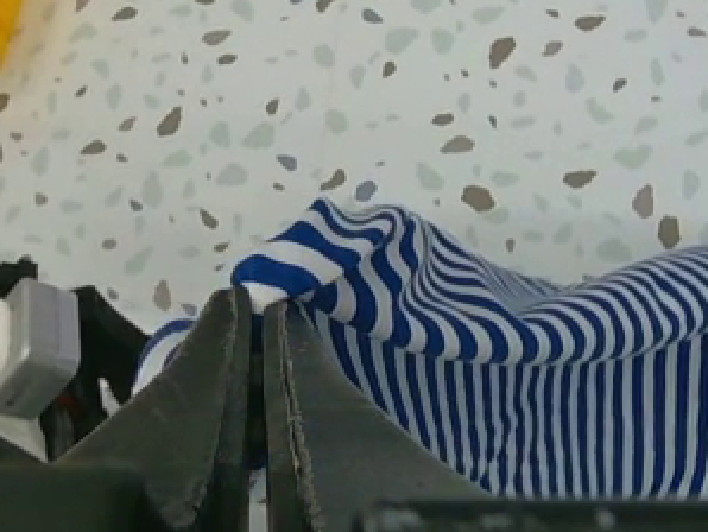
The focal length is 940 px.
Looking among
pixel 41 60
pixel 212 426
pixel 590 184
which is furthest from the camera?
pixel 41 60

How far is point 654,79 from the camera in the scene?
1.947ft

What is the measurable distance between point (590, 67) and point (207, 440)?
1.834 ft

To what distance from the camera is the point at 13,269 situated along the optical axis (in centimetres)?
36.5

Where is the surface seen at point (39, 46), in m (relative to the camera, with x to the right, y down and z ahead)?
(-0.237, -0.165, 0.677)

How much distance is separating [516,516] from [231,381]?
0.072 m

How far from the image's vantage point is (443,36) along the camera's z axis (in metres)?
0.624

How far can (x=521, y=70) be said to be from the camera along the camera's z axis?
2.001ft

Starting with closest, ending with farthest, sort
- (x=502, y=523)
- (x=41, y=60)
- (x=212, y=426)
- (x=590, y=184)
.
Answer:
(x=502, y=523)
(x=212, y=426)
(x=590, y=184)
(x=41, y=60)

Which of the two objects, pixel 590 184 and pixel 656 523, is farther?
pixel 590 184

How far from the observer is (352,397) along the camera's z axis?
100mm

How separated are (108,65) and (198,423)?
0.616 meters

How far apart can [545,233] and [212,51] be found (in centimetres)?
26.2

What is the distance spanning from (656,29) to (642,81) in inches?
1.48

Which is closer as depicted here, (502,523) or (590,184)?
(502,523)

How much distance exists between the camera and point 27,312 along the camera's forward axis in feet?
1.141

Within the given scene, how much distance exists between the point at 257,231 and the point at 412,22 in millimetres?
177

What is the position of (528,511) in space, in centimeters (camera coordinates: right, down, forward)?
(0.6, 0.9, 3.5)

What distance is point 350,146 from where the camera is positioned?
615 millimetres

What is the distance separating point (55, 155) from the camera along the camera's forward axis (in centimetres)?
64.9

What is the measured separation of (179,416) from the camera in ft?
0.301

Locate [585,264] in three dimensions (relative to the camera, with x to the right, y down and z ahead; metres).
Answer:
(0.136, -0.001, 0.571)
